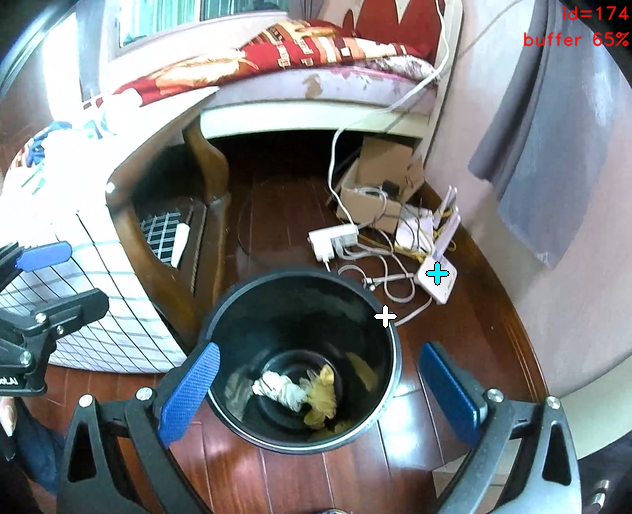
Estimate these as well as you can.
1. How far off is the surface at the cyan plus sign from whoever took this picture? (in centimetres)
61.1 centimeters
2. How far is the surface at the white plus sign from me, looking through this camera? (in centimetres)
29.1 centimeters
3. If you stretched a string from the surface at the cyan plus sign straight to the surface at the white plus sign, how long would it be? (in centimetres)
40.4 centimeters
